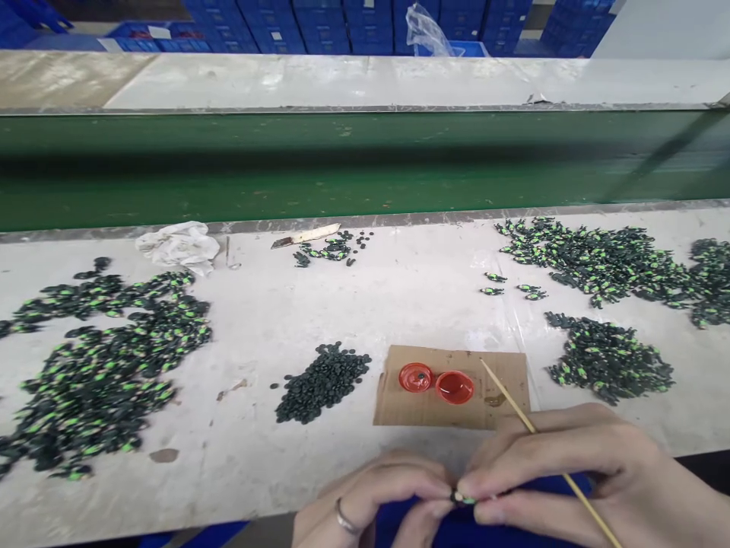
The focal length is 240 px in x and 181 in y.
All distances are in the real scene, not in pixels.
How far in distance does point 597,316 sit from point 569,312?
3.7 centimetres

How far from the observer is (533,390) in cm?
23.2

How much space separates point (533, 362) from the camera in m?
0.24

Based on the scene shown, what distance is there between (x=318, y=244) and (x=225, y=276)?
0.14 m

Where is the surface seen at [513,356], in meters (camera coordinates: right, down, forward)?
(0.176, 0.131, 0.251)

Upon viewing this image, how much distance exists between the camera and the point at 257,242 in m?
0.39

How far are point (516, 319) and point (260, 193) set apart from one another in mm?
491

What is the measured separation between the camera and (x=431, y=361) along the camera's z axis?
0.27 meters

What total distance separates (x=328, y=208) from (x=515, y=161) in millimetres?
403

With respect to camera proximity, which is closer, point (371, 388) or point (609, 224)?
point (371, 388)

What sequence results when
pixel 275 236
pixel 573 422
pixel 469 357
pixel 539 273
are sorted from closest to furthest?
pixel 573 422 < pixel 469 357 < pixel 539 273 < pixel 275 236

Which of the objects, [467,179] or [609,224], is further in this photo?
[467,179]

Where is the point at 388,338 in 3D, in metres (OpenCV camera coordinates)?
(0.031, 0.104, 0.290)

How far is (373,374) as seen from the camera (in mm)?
274

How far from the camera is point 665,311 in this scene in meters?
0.24

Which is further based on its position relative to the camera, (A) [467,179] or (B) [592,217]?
(A) [467,179]

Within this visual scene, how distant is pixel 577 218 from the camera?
1.077 ft

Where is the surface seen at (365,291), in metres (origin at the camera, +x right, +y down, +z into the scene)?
(0.004, 0.031, 0.330)

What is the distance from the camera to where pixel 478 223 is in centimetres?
35.4

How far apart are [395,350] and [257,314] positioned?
18.6 centimetres

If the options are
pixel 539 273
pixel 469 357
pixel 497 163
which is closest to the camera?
pixel 469 357

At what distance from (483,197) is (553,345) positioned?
0.33m

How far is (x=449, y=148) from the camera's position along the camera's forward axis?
0.47m
